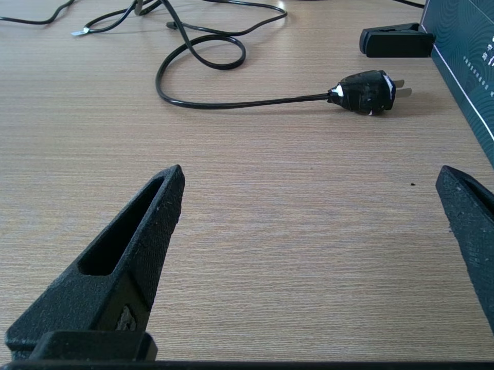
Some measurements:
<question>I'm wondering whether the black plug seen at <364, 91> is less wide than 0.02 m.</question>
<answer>Nope</answer>
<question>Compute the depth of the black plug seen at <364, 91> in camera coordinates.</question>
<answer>22.3 cm</answer>
